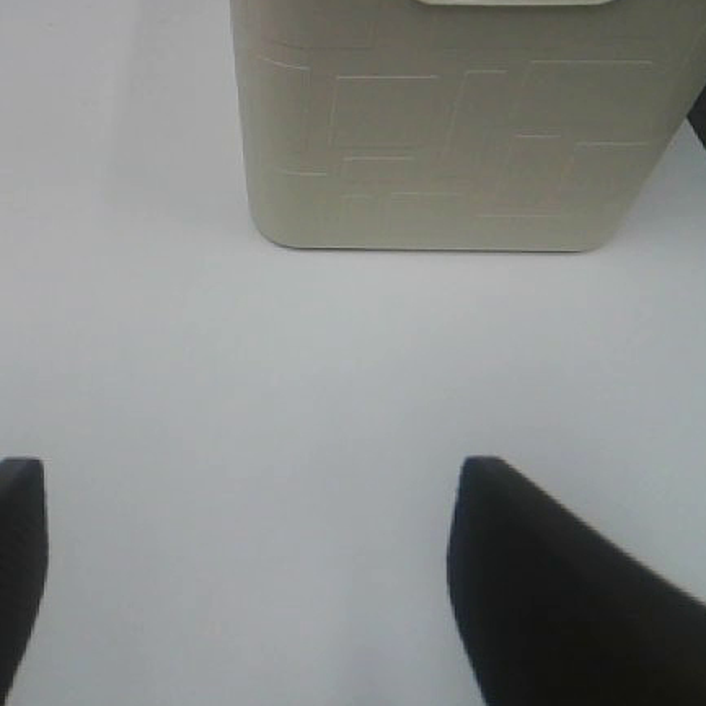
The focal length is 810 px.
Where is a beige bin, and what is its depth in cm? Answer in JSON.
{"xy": [478, 105], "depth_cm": 37.5}
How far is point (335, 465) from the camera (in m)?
0.395
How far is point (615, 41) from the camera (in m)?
0.343
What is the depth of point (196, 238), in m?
0.483
